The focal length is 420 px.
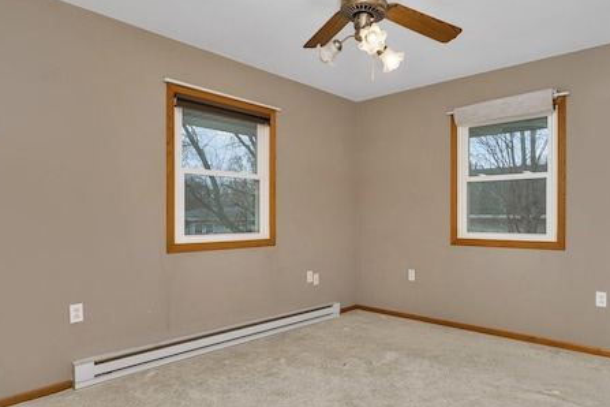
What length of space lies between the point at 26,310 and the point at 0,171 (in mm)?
820

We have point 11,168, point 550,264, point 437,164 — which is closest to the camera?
point 11,168

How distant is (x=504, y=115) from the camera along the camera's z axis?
3.45m

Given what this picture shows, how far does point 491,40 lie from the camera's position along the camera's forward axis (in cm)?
304

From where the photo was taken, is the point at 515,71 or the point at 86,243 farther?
the point at 515,71

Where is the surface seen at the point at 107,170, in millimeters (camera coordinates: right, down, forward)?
(-1314, -218, 3009)

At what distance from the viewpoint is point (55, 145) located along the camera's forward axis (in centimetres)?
280

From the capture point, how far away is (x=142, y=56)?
320 cm

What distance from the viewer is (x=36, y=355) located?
2.67 metres

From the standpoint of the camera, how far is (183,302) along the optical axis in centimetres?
334

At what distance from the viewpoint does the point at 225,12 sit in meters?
2.88

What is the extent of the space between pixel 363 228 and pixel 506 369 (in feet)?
7.44

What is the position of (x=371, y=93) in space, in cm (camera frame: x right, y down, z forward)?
(74, -118, 449)

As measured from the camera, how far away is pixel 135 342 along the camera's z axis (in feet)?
10.1

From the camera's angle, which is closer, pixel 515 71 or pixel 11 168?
pixel 11 168

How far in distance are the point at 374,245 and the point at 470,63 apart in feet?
6.82

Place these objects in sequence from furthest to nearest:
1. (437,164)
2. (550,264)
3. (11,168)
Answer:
(437,164) > (550,264) > (11,168)

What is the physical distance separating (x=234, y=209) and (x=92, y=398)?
176 centimetres

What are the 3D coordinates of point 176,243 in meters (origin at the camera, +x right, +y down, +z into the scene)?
(-0.97, 0.32, 3.35)

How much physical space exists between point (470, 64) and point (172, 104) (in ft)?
8.14

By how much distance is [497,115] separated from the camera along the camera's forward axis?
349 cm

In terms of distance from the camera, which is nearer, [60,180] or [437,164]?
[60,180]

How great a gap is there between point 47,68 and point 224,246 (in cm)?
169
